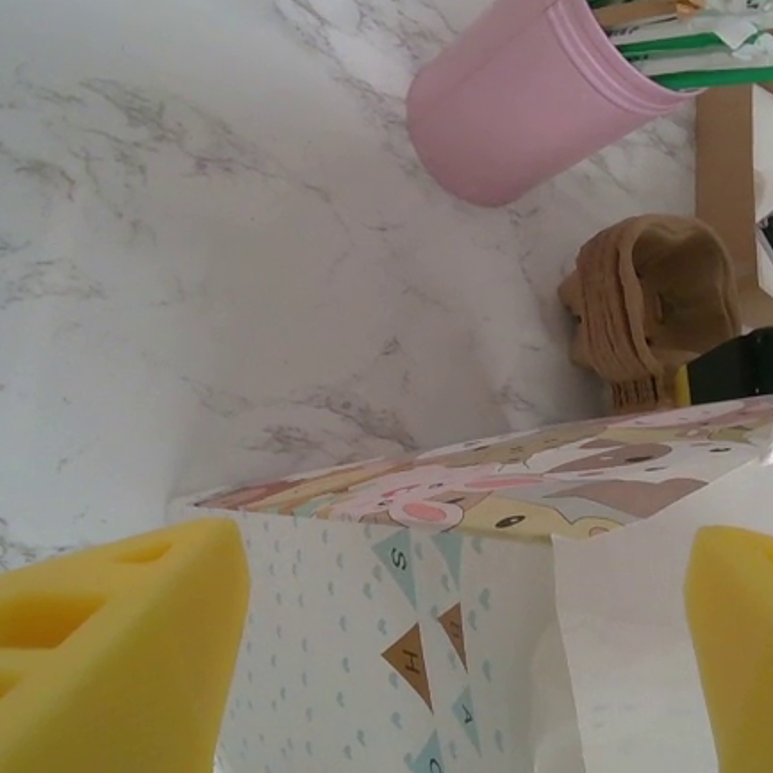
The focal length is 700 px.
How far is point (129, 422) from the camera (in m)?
0.319
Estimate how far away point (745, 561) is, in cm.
7.9
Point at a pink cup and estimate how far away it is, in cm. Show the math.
Position in the image: (529, 93)
Edge pixels: (481, 17), (579, 161)
Size in pixels = sqrt((579 - 481)**2 + (161 - 17)**2) = 174 px
Actual size ~ 9.6 cm
Distance from the camera = focal length * actual size / size in pixels = 700 * 9.6 / 174 = 38.6 cm
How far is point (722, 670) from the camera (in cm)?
8.4
